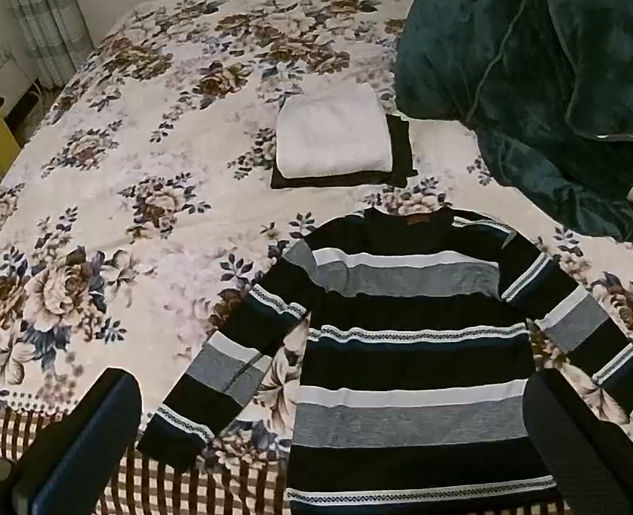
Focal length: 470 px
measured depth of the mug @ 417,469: no mug in this image
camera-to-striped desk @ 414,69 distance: not in this picture
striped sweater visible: 1
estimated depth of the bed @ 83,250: 939 mm
